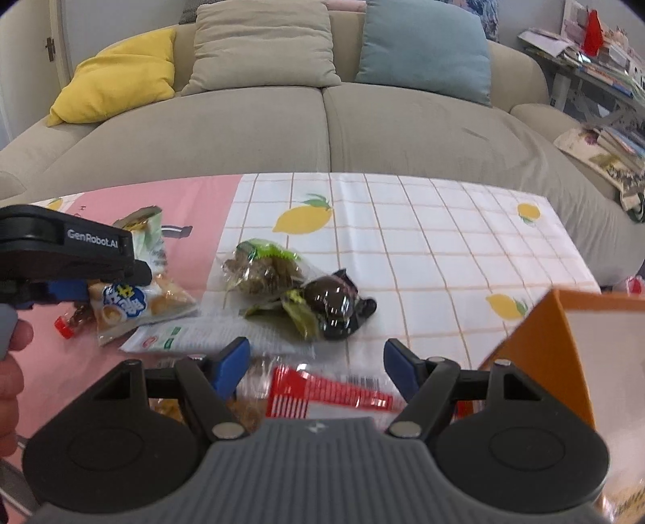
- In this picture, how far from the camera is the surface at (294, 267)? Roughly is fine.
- 24 centimetres
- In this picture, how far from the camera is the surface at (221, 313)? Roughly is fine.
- 23 centimetres
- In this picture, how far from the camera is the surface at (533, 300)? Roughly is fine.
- 26 centimetres
